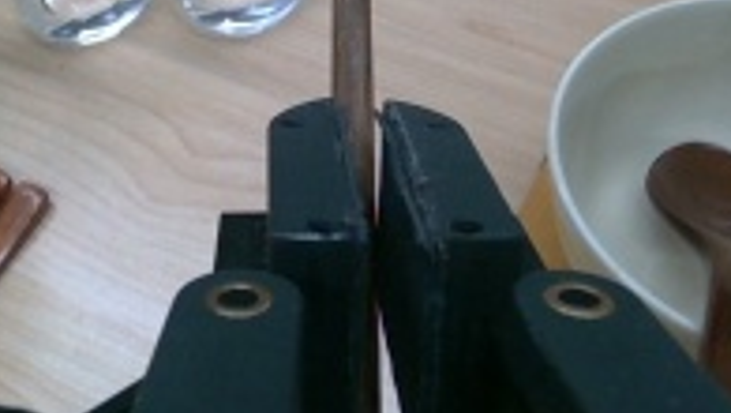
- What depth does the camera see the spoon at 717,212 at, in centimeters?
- 25.0cm
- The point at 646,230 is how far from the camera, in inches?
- 10.6in
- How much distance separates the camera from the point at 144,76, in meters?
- 0.343m
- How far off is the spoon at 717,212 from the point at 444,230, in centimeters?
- 19.8cm
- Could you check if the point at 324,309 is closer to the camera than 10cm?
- yes
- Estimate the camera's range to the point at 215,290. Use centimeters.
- 7.1cm
